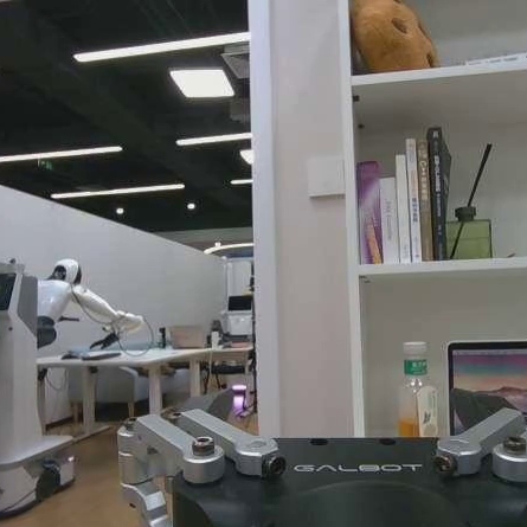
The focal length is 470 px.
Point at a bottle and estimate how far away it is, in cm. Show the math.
Location: (418, 397)
Endpoints: (400, 389), (435, 389)
Size in the image = 435 - 400 = 35 px
True size ≈ 6.0 cm
Depth = focal length * true size / size in the image = 470 * 6.0 / 35 = 80.6 cm
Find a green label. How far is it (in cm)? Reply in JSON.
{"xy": [413, 366], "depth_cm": 82.0}
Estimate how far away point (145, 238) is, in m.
5.876
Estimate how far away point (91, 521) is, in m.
2.343
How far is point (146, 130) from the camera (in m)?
6.187
